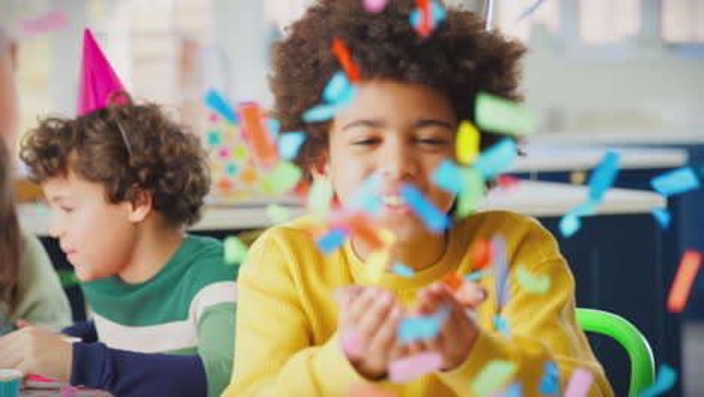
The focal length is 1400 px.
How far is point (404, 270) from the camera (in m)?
1.24
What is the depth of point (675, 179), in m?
1.22
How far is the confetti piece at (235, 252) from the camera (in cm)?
164.2
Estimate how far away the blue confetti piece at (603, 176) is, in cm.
120.0
